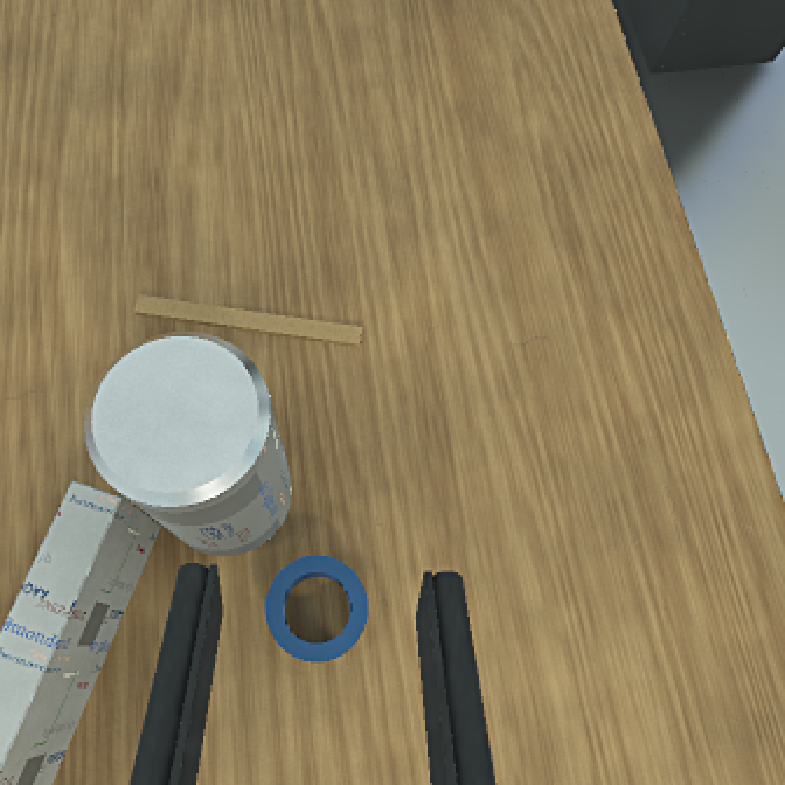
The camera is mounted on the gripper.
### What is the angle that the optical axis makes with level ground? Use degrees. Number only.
68

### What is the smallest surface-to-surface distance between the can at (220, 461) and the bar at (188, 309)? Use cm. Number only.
6.0

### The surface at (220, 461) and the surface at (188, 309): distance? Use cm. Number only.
17.7

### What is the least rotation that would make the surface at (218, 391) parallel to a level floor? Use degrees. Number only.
0

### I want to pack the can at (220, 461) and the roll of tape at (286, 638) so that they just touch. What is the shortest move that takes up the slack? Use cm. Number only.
1.8

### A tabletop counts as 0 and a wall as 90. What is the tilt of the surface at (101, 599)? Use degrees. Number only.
90

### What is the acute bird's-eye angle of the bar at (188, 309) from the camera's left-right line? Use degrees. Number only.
8

